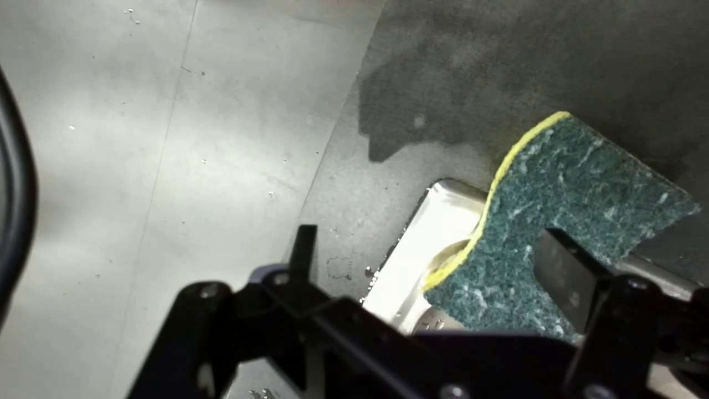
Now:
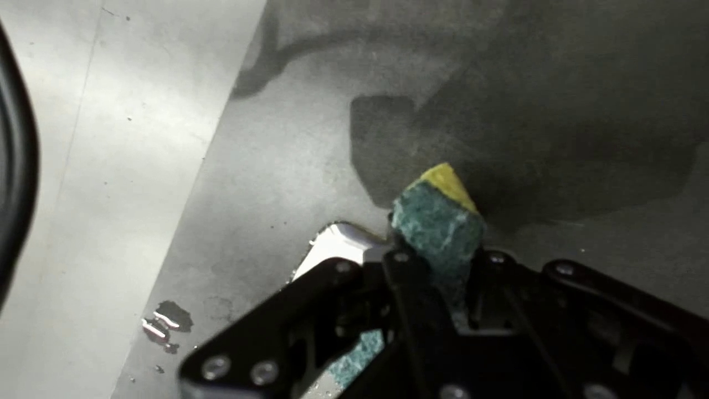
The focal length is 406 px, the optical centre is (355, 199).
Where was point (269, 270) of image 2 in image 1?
[383, 229]
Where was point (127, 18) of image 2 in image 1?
[202, 73]
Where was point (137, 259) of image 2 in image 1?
hidden
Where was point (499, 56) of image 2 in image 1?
[575, 22]
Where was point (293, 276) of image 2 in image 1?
[405, 230]
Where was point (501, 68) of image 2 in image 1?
[577, 31]
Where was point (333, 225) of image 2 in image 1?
[439, 181]
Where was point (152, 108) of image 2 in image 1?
[223, 151]
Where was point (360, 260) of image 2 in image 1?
[464, 209]
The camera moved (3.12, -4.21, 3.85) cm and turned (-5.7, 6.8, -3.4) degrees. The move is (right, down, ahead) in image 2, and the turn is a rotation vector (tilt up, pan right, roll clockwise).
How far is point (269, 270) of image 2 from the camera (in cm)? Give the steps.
In image 1: (383, 229)
Lens distortion: small
Without the rotation = (383, 229) rotated by (5.7, -6.8, 3.4) degrees = (334, 189)
Parallax in y = 189 - 270 = -81 px
Pixels from centre = 189 - 199 = -10 px
Depth = (focal length * move down - pixels from centre * move ahead) / parallax = (406 * (-4.21) - (-10) * 3.85) / (-81) = (-1709.26 - (-38.5)) / (-81) = -1670.76 / (-81) = 20.6 cm
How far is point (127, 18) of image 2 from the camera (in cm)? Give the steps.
In image 1: (202, 73)
Lens distortion: small
Without the rotation = (202, 73) rotated by (5.7, -6.8, 3.4) degrees = (147, 7)
Parallax in x = 147 - 127 = 20 px
Pixels from centre = 147 - 355 = -208 px
Depth = (focal length * move right - pixels from centre * move ahead) / parallax = (406 * 3.12 - (-208) * 3.85) / 20 = (1266.72 - (-800.8)) / 20 = 2067.52 / 20 = 103.4 cm
